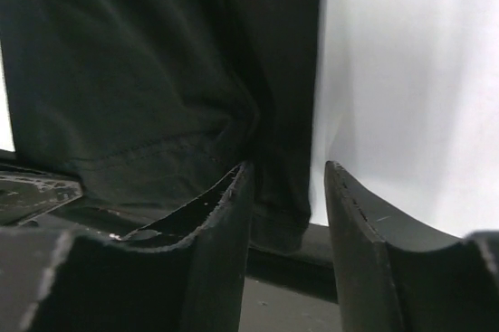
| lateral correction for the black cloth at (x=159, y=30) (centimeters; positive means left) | 5.3 |
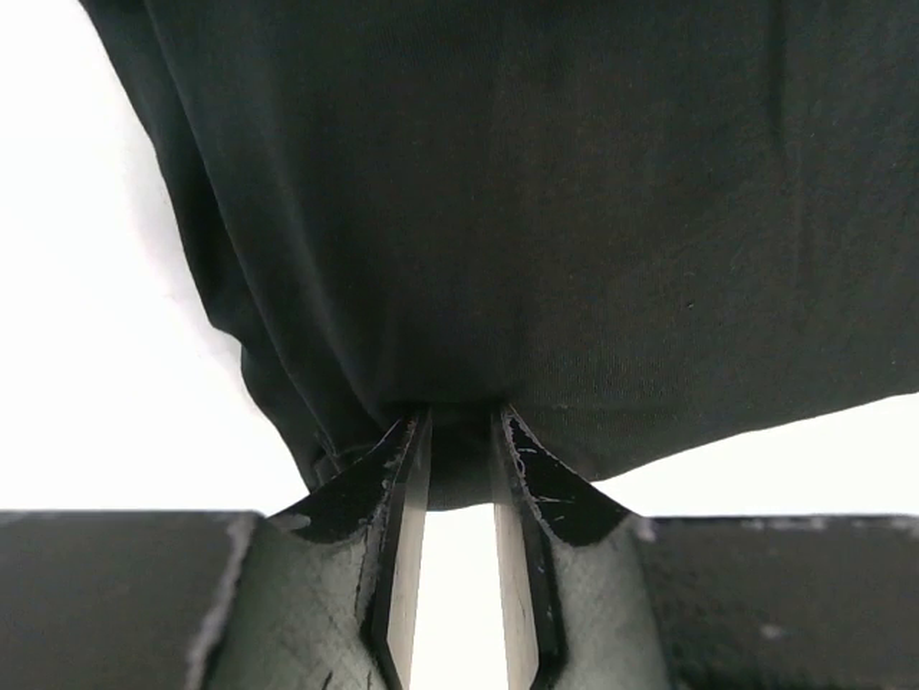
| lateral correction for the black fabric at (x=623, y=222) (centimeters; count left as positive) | -3.7 |
